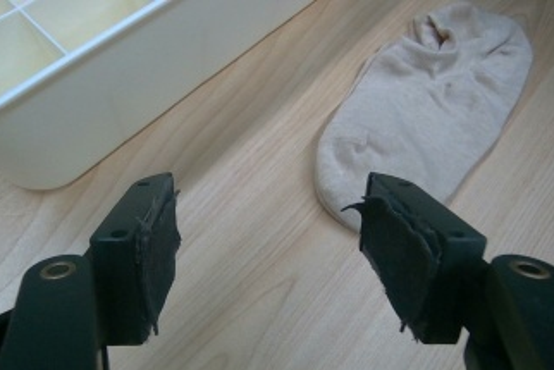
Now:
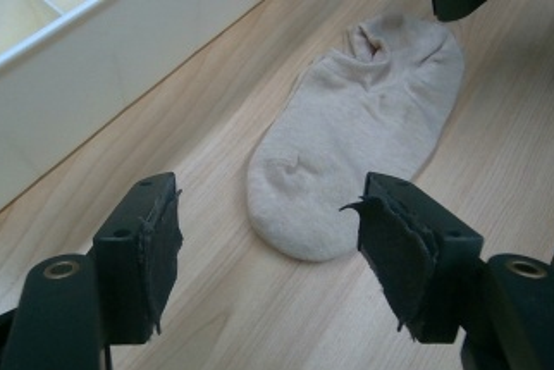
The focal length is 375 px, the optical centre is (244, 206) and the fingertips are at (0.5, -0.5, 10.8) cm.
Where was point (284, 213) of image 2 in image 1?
[351, 189]
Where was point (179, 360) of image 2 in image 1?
[249, 318]
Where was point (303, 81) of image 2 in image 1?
[371, 67]
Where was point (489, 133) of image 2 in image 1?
[553, 126]
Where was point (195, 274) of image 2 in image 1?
[264, 240]
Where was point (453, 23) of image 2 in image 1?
[521, 16]
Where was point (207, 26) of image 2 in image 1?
[281, 10]
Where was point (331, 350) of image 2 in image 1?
[391, 320]
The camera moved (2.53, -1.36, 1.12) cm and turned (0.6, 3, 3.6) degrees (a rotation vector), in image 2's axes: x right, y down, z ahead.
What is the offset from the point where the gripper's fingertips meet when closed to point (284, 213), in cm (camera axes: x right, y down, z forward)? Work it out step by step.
In image 1: (351, 189)
Lens distortion: small
Without the rotation = (351, 189) rotated by (-0.6, -3, -3.6) degrees = (329, 187)
Shift in x = 329 − 284 = 45 px
Pixels from centre = 329 − 244 = 85 px
Depth = (focal length × move right − pixels from centre × move ahead) / shift = (375 × 2.53 − 85 × 1.12) / 45 = (948.75 − 95.2) / 45 = 853.55 / 45 = 19.0 cm
Right of the camera = (x − centre x) × depth / focal length = (284 − 244) × 19.0 / 375 = 2.0 cm
Down from the camera = (y − centre y) × depth / focal length = (213 − 206) × 19.0 / 375 = 0.4 cm
Offset = (right, down, depth) − fingertips = (2.0, 0.4, 19.0) − (0.5, -0.5, 10.8) = (1.5, 0.9, 8.2) cm
Between the fingers? no
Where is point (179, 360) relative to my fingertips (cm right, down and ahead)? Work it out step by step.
In image 1: (249, 318)
Lens distortion: small
Without the rotation = (249, 318) rotated by (-0.6, -3, -3.6) degrees = (237, 322)
Shift in x = 237 − 179 = 58 px
Pixels from centre = 237 − 244 = -7 px
Depth = (focal length × move right − pixels from centre × move ahead) / shift = (375 × 2.53 − (-7) × 1.12) / 58 = (948.75 − (-7.84)) / 58 = 956.59 / 58 = 16.5 cm
Right of the camera = (x − centre x) × depth / focal length = (179 − 244) × 16.5 / 375 = -2.9 cm
Down from the camera = (y − centre y) × depth / focal length = (360 − 206) × 16.5 / 375 = 6.8 cm
Offset = (right, down, depth) − fingertips = (-2.9, 6.8, 16.5) − (0.5, -0.5, 10.8) = (-3.4, 7.3, 5.7) cm
Between the fingers? no
